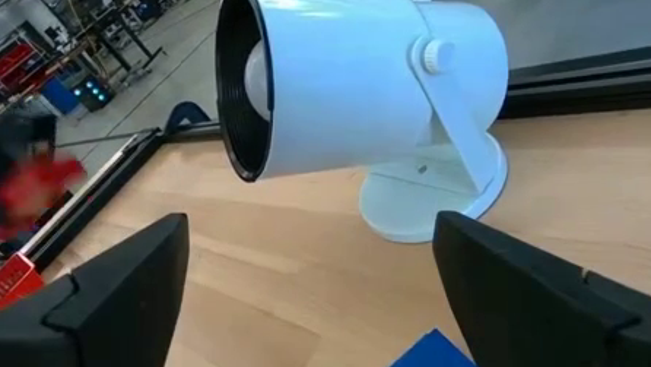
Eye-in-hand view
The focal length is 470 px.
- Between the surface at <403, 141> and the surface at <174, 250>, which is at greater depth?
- the surface at <403, 141>
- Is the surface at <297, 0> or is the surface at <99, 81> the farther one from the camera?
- the surface at <99, 81>
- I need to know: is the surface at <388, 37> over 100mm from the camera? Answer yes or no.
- yes
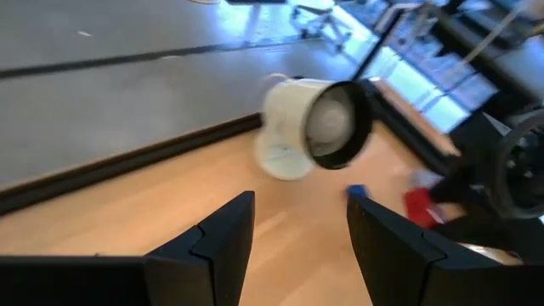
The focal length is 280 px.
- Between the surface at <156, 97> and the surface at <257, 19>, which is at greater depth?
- the surface at <257, 19>
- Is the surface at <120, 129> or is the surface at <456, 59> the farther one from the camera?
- the surface at <120, 129>
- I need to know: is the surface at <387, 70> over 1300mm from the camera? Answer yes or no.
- yes
